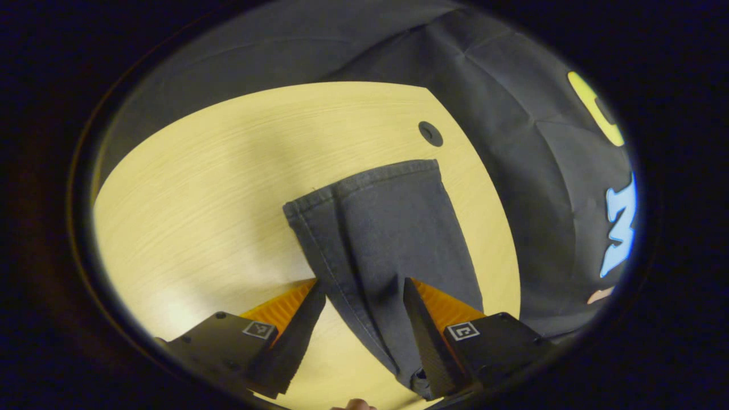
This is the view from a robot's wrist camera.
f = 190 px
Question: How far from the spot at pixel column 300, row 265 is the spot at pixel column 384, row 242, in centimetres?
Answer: 7.6 cm

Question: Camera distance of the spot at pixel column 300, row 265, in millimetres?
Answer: 137 mm

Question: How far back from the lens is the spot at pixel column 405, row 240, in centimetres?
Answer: 17.3 cm

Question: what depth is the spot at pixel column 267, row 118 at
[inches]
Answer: 6.1 in

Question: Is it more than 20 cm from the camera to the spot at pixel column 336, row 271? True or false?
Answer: false

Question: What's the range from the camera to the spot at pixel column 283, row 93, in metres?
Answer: 0.170 m

